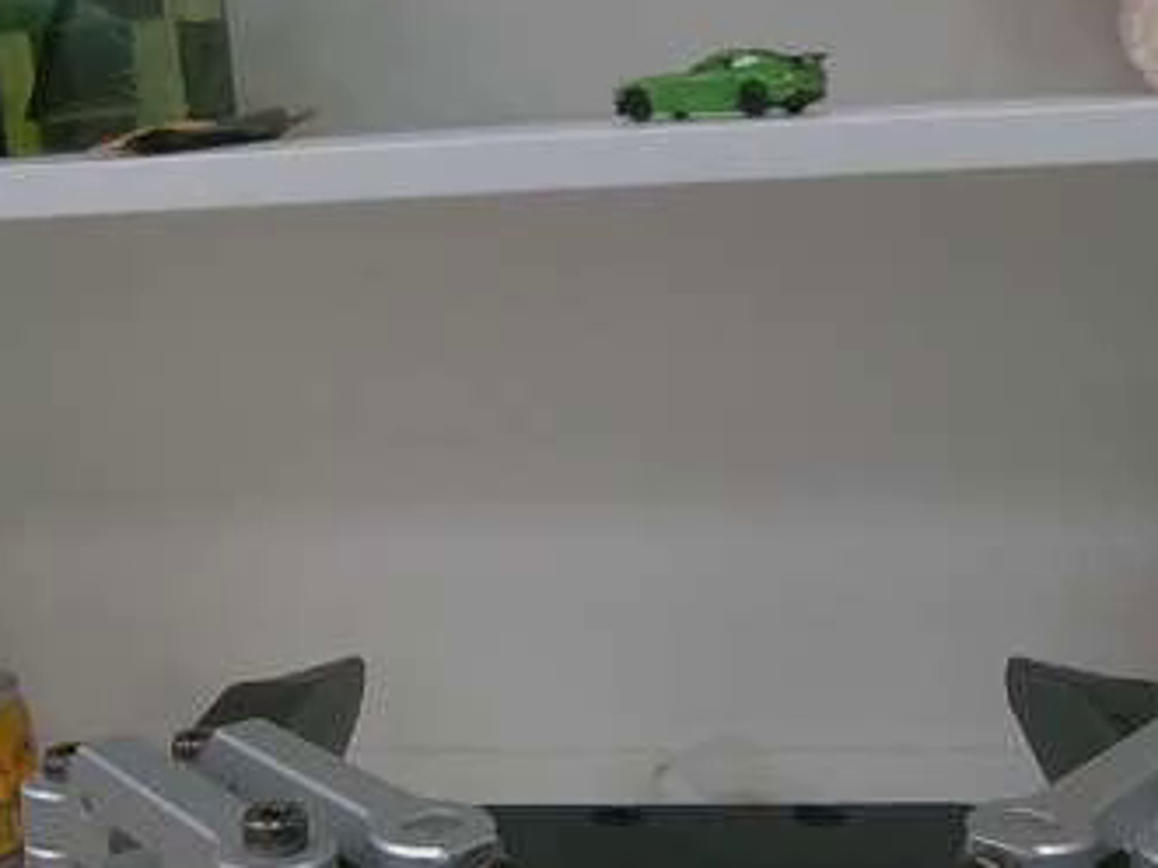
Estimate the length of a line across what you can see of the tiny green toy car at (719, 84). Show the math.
Real span ≈ 8.2 cm
Opposite edges: (612, 90), (826, 80)
Span in the image = √((826 - 612)² + (90 - 80)²) = 214 px
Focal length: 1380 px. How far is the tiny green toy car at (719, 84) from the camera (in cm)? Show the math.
Depth = focal length · real span / span in the image = 1380 · 8.2 / 214 = 52.9 cm
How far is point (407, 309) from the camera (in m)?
0.72
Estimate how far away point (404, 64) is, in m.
0.70
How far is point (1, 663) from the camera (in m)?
0.80
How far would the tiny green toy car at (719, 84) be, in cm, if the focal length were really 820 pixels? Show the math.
Depth = focal length · real span / span in the image = 820 · 8.2 / 214 = 31.4 cm
